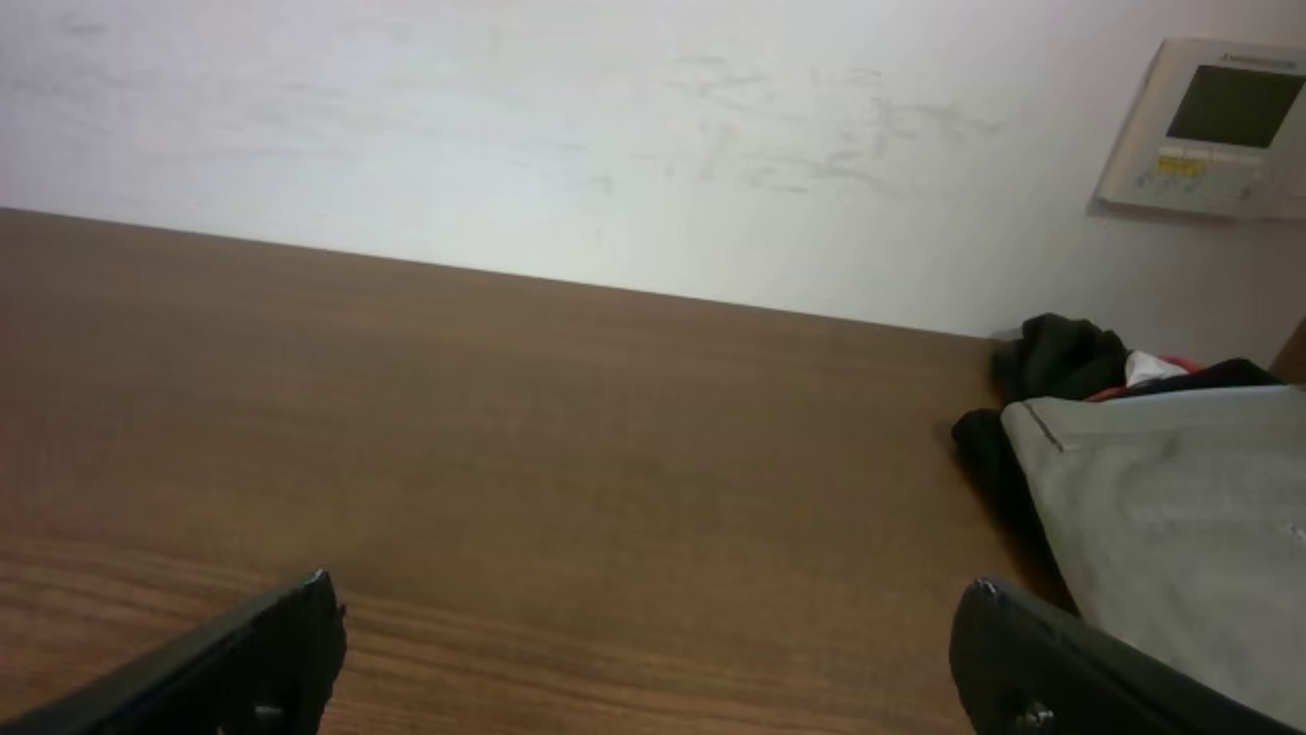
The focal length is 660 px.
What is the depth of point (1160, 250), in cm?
57.9
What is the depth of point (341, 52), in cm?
55.2
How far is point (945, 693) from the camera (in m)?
0.286
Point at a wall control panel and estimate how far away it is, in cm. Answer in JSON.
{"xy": [1221, 123], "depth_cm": 52.2}
